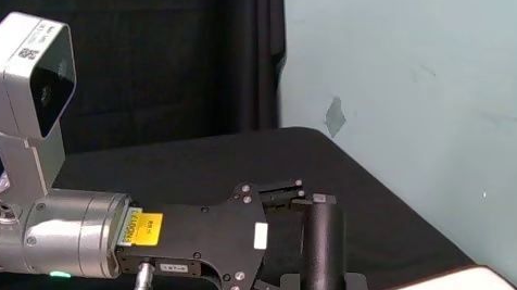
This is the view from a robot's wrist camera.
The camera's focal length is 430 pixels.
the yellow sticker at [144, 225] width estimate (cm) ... 2.2
